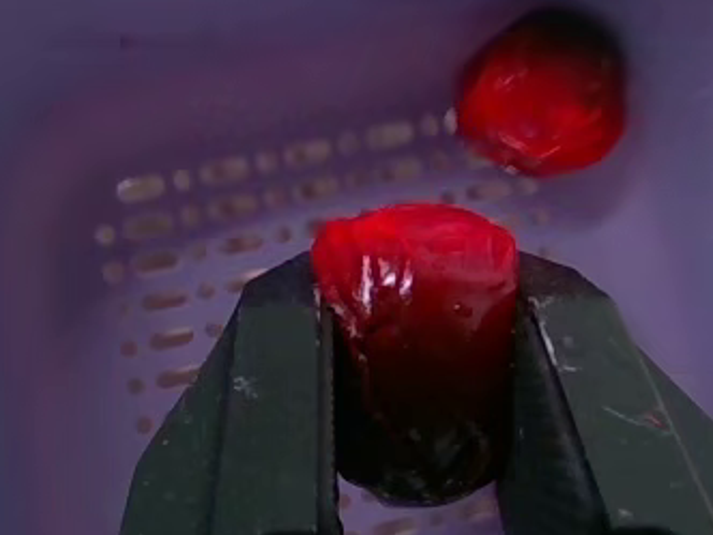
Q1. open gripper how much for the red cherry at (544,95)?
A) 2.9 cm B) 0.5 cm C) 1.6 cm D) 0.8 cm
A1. A)

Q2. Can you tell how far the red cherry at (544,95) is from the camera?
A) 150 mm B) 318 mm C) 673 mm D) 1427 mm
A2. A)

